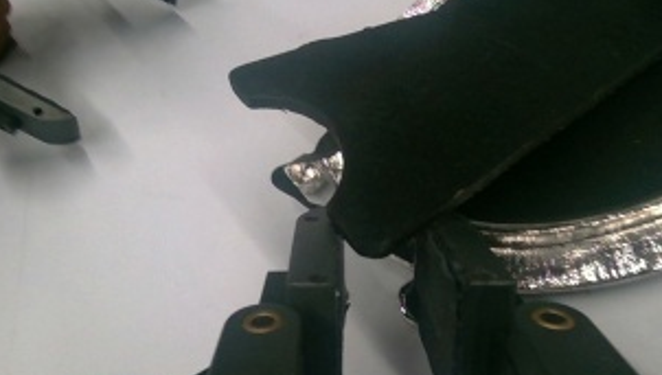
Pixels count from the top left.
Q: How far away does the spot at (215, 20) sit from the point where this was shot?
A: 0.223 m
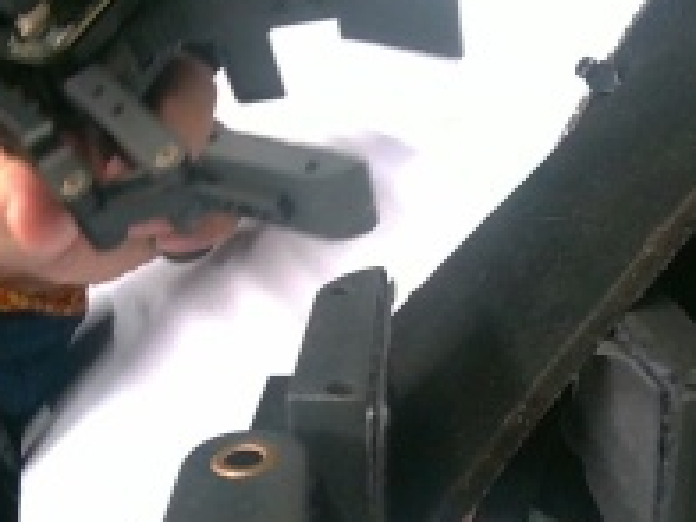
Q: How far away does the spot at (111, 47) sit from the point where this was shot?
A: 0.224 m
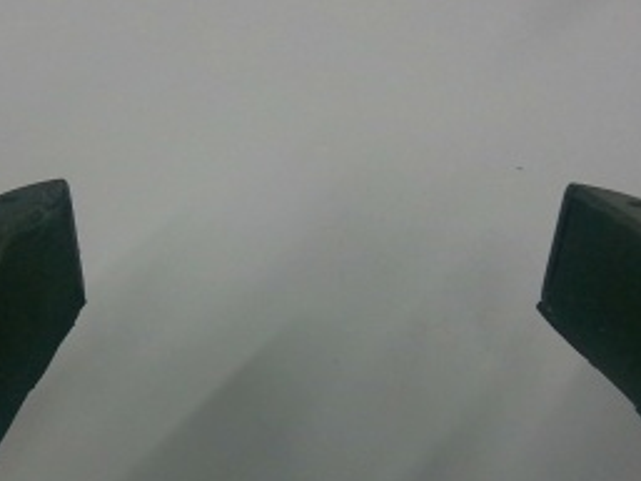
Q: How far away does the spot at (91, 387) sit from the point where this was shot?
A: 0.124 m
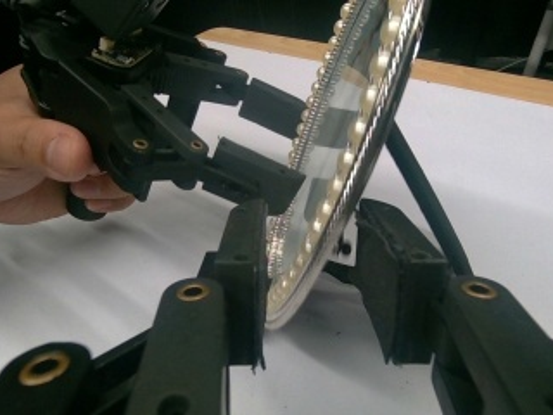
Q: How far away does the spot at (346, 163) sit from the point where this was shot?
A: 0.090 m
